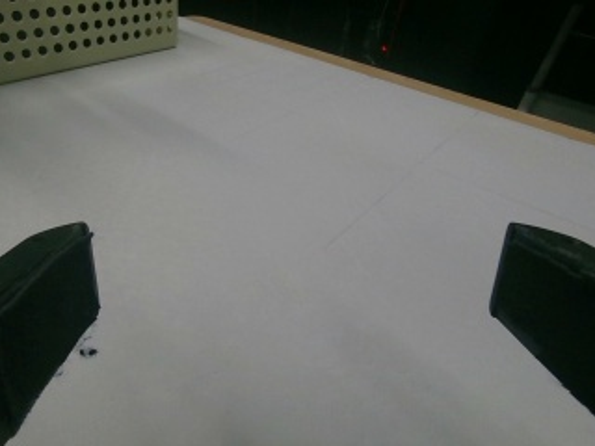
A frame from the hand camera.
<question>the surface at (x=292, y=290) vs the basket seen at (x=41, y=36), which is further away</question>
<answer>The basket seen at (x=41, y=36), by depth.</answer>
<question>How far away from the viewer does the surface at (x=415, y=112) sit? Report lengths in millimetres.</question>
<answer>The depth is 390 mm.</answer>
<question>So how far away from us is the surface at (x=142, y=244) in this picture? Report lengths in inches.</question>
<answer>That's 7.9 in.</answer>
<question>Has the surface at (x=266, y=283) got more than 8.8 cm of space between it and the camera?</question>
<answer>Yes.</answer>
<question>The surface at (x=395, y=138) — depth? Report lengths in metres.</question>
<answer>Roughly 0.338 m from the viewpoint.</answer>
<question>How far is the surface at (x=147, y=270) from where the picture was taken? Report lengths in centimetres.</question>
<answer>18.8 cm or so.</answer>
